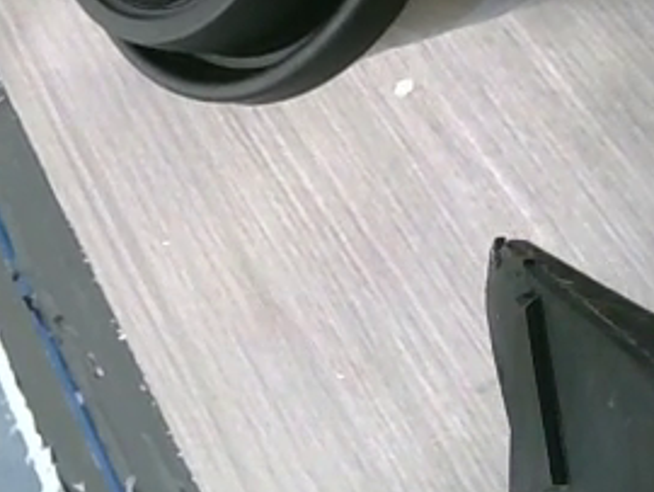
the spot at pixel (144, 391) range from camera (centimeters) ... 39.5
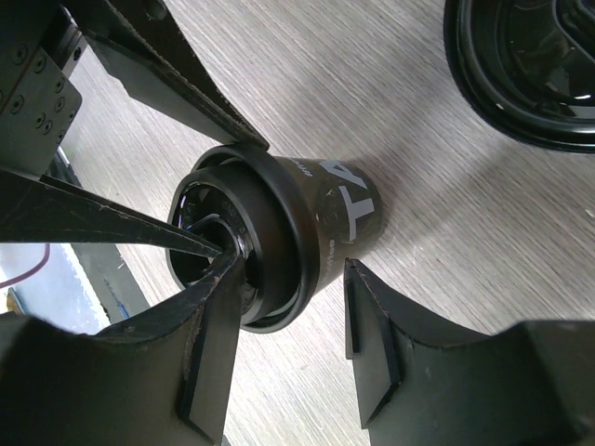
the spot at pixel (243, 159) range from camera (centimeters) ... 14.7
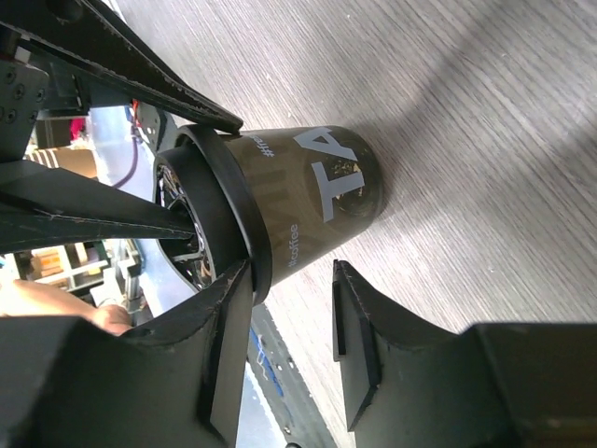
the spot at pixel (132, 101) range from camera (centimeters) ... 49.0
